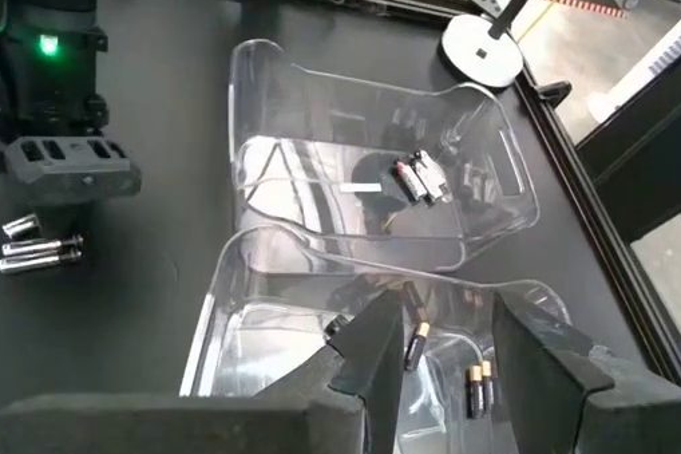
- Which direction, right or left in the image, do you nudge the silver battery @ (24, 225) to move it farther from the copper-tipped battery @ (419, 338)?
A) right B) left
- B)
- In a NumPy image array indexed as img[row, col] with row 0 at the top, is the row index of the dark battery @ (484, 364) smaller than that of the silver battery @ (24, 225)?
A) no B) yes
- A)
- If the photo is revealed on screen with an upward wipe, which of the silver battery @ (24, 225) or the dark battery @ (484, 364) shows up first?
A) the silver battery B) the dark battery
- B)
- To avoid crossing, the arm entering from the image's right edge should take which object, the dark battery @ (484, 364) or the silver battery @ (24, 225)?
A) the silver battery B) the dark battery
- B)
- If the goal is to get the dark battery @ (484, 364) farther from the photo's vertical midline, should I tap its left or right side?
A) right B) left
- B)
